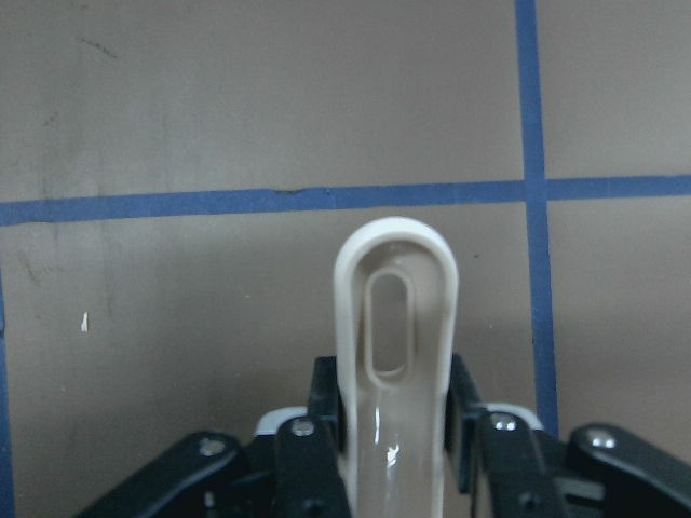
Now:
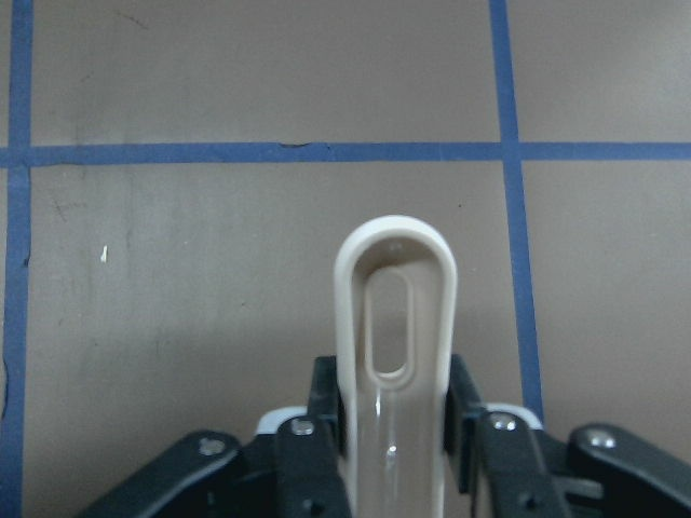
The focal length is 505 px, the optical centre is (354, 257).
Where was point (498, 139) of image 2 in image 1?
[521, 177]
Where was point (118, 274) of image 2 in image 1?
[101, 344]
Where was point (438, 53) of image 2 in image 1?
[454, 75]
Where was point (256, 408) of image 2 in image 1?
hidden
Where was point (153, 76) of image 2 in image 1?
[126, 114]
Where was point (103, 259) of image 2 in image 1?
[83, 328]
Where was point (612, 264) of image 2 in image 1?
[645, 317]
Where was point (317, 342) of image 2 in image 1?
hidden
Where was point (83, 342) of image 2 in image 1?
[69, 419]
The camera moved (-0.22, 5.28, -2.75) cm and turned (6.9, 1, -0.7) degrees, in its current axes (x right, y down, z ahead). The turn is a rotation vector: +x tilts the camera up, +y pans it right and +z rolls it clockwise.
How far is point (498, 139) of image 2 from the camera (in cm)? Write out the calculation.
In image 1: (521, 177)
Lens distortion: small
With the camera's turn undone = (521, 177) rotated by (-6.9, -1, 0.7) degrees = (510, 241)
Shift in y = 241 − 139 = 102 px
Pixels from centre = 241 − 257 = -16 px
Depth = (focal length × move down − pixels from centre × move ahead) ÷ shift = (505 × 5.28 − (-16) × (-2.75)) ÷ 102 = (2666.4 − 44) ÷ 102 = 2622.4 ÷ 102 = 25.7 cm
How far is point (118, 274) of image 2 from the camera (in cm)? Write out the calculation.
In image 1: (101, 344)
Lens distortion: small
With the camera's turn undone = (101, 344) rotated by (-6.9, -1, 0.7) degrees = (81, 406)
Shift in y = 406 − 274 = 132 px
Pixels from centre = 406 − 257 = 149 px
Depth = (focal length × move down − pixels from centre × move ahead) ÷ shift = (505 × 5.28 − 149 × (-2.75)) ÷ 132 = (2666.4 − (-409.75)) ÷ 132 = 3076.15 ÷ 132 = 23.3 cm
